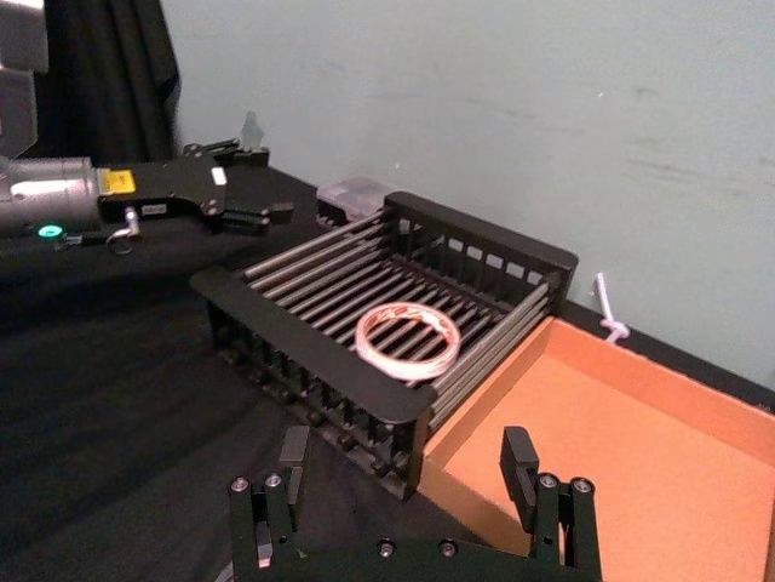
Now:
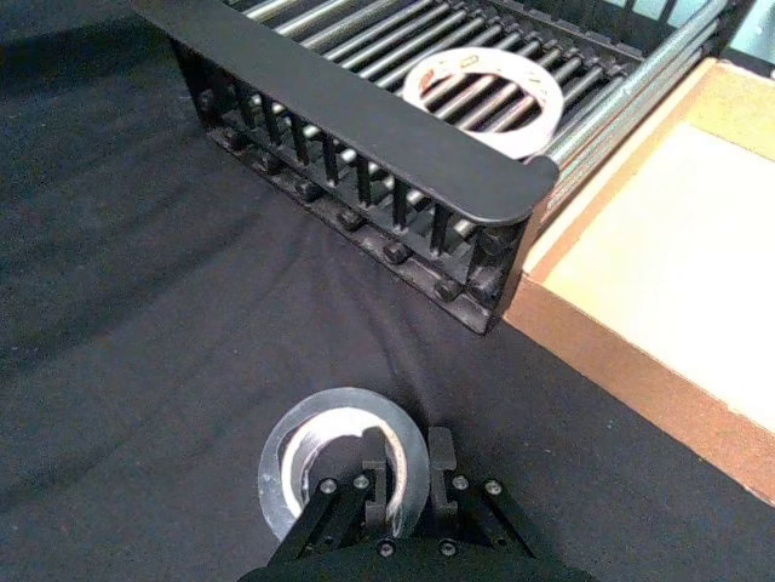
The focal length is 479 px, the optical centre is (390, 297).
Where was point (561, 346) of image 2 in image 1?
[453, 508]
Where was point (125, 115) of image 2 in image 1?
[157, 337]
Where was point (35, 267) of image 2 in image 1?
[80, 448]
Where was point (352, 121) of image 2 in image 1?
[320, 362]
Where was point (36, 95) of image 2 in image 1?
[92, 320]
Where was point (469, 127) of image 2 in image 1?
[400, 356]
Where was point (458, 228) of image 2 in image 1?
[387, 426]
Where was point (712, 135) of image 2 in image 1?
[563, 363]
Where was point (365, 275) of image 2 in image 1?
[322, 458]
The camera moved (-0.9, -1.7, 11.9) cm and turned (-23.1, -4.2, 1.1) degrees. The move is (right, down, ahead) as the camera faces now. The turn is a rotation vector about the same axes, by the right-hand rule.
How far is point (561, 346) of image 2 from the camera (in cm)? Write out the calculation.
In image 1: (453, 508)
Lens distortion: small
Without the rotation = (453, 508) rotated by (23.1, 4.2, -1.1) degrees = (485, 302)
Shift in x = 485 - 561 = -76 px
Pixels from centre = 485 - 390 = 95 px
Depth = (focal length × move right - pixels from centre × move ahead) / shift = (479 × (-0.9) - 95 × 11.9) / (-76) = (-431.1 - 1130.5) / (-76) = -1561.6 / (-76) = 20.5 cm
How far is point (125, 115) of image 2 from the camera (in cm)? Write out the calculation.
In image 1: (157, 337)
Lens distortion: small
Without the rotation = (157, 337) rotated by (23.1, 4.2, -1.1) degrees = (189, 145)
Shift in x = 189 - 125 = 64 px
Pixels from centre = 189 - 390 = -201 px
Depth = (focal length × move right - pixels from centre × move ahead) / shift = (479 × (-0.9) - (-201) × 11.9) / 64 = (-431.1 - (-2391.9)) / 64 = 1960.8 / 64 = 30.6 cm
